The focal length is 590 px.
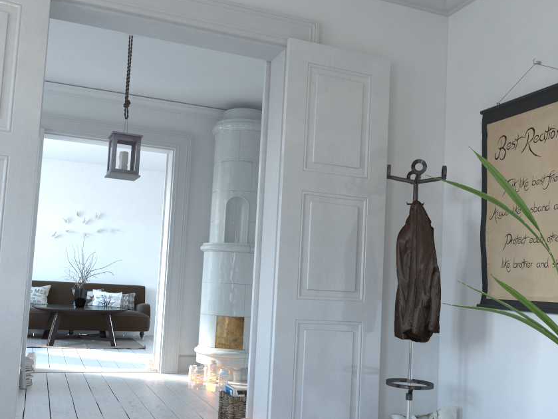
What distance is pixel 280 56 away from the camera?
3.52 m

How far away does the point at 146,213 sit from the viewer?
10021 mm

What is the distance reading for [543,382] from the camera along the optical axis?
2.90 metres

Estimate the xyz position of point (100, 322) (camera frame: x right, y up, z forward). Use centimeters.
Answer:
(-265, -167, 861)

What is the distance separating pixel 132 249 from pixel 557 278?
314 inches

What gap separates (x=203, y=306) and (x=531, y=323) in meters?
3.96

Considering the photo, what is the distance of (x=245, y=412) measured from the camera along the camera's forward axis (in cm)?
355

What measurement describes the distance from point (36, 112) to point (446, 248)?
2478 millimetres

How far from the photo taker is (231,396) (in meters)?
3.54

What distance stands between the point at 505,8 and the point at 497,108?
58cm

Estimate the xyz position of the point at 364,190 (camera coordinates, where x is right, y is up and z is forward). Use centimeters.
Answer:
(50, 11, 347)

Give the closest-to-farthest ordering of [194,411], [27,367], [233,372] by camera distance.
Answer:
[194,411] → [27,367] → [233,372]

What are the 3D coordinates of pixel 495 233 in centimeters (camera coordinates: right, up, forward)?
(119, -13, 327)

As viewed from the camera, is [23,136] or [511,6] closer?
[23,136]

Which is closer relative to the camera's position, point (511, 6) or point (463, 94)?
point (511, 6)

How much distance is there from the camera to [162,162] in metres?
9.41

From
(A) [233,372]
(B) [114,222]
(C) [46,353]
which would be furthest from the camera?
(B) [114,222]

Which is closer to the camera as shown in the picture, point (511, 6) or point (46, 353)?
point (511, 6)

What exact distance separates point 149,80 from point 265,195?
2.61 meters

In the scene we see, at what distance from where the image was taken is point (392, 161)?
3659 millimetres

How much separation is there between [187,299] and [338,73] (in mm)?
3427

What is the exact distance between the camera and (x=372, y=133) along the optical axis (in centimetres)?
352

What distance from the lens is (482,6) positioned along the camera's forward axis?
3633mm
